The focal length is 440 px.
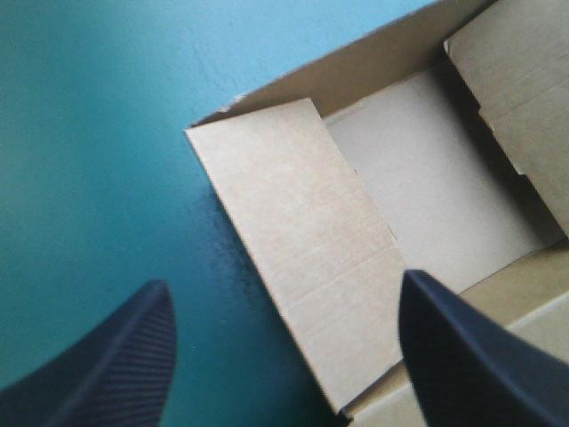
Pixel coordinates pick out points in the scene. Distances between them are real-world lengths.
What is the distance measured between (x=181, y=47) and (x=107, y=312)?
0.236m

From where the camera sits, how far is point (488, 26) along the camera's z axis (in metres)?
0.318

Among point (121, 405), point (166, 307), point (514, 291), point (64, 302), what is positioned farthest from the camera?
point (64, 302)

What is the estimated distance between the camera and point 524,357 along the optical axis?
0.247 feet

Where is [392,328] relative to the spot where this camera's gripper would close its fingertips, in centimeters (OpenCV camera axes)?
(6.1, 4.5, 12.7)

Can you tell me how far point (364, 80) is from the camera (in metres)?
0.335

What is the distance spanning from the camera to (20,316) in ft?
1.134

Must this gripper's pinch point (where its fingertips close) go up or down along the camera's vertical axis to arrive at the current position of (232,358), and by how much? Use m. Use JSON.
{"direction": "down", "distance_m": 0.097}

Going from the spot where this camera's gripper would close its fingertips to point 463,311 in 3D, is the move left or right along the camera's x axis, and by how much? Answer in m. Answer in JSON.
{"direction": "right", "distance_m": 0.037}

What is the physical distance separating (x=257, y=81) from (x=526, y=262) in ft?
0.873

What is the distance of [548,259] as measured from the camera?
0.323 m

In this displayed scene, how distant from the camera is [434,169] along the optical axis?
38.0cm

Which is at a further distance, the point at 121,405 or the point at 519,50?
the point at 519,50

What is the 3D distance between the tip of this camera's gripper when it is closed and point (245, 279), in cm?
23.9

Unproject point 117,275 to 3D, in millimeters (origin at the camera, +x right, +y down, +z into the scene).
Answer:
(-131, 67, 354)

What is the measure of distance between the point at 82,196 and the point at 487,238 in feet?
1.109

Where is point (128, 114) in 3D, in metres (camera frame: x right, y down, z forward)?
(-0.133, -0.067, 0.384)

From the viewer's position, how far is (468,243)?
366mm

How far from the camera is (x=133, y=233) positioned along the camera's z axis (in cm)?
36.2

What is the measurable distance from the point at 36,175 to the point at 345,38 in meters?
0.295

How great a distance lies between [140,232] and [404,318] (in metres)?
0.288

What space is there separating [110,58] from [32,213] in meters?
0.150

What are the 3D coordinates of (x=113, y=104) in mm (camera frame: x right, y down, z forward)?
(-146, -76, 386)

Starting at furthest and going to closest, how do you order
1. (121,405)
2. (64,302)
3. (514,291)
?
(64,302)
(514,291)
(121,405)

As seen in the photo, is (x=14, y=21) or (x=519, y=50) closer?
(x=519, y=50)

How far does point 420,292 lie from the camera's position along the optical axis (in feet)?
0.334

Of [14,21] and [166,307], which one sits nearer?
[166,307]
